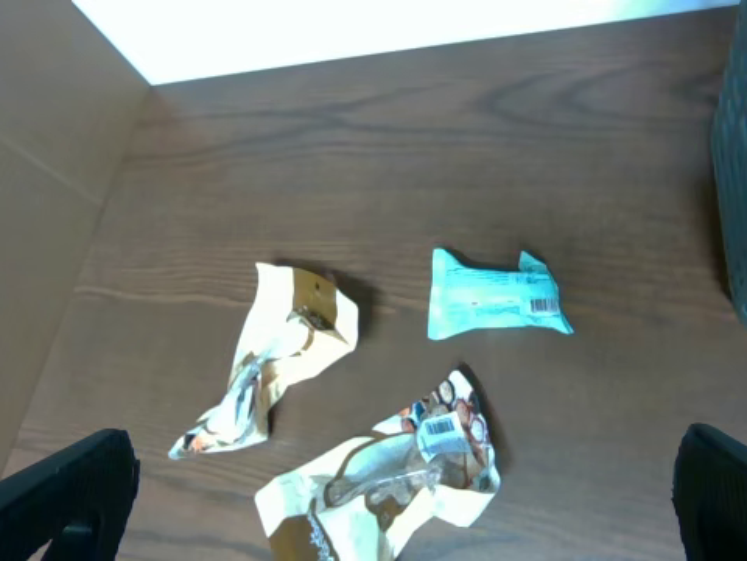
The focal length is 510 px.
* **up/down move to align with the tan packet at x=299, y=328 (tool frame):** down 17.7 centimetres
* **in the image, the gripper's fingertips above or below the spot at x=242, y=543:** above
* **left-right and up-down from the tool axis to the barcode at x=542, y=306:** right 14.2 centimetres, then down 13.5 centimetres
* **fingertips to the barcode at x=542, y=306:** 36.2 centimetres
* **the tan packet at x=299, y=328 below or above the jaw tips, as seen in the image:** above
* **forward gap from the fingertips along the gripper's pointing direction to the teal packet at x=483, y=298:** 32.0 centimetres
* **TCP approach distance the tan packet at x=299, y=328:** 33.7 centimetres
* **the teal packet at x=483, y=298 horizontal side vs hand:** right
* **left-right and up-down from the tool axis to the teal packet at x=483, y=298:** right 9.5 centimetres, then down 13.6 centimetres
